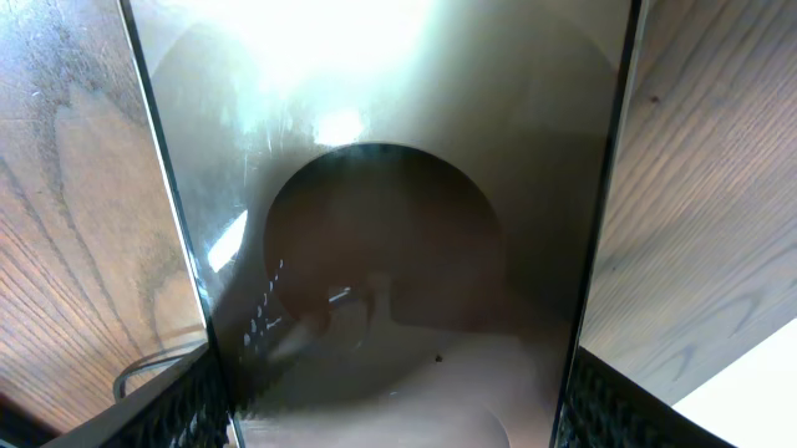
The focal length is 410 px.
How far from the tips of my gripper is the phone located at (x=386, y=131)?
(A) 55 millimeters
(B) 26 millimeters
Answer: (A)
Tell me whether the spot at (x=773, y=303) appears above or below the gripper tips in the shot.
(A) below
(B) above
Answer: (B)
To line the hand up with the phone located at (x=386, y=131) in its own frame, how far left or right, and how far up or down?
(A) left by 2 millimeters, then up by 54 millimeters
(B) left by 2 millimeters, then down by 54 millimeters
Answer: (A)
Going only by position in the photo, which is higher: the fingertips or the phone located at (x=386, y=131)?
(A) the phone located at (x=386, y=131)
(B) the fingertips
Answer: (A)
